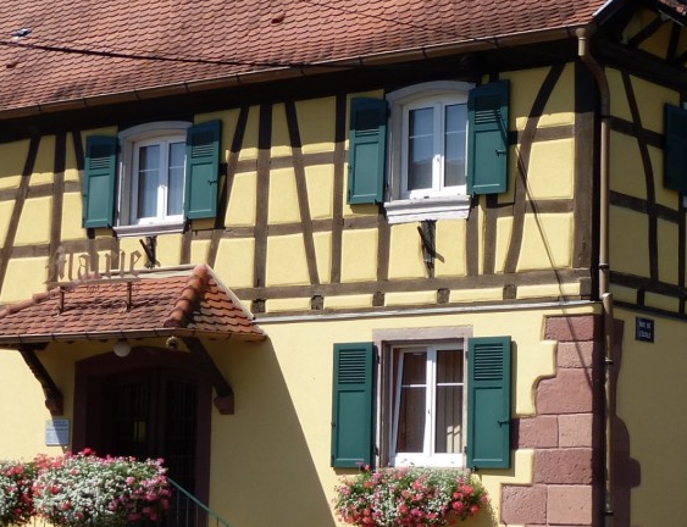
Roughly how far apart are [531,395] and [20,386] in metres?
6.81

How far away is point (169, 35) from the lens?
22.4 meters

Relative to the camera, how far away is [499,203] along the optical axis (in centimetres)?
1876

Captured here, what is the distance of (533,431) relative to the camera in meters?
18.2

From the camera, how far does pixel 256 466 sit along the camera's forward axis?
20189 mm

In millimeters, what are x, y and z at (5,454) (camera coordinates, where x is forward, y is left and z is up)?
(22387, 3857, -2175)

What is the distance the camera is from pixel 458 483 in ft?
60.4

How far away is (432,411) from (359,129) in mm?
2959

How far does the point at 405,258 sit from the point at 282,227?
1678 millimetres

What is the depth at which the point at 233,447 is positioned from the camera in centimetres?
2043

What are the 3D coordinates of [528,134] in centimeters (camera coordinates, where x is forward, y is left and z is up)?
(1866, -178, 124)

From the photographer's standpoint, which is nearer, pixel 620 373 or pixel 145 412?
pixel 620 373

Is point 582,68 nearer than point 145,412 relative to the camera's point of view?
Yes

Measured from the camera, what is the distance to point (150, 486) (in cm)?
1993

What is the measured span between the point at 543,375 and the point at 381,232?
2.42 meters

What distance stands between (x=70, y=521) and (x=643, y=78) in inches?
289

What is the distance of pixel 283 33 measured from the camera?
69.0 feet

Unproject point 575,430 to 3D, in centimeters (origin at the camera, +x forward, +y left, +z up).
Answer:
(1795, -213, -153)

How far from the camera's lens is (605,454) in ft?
58.9

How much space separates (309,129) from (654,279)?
3.98 metres
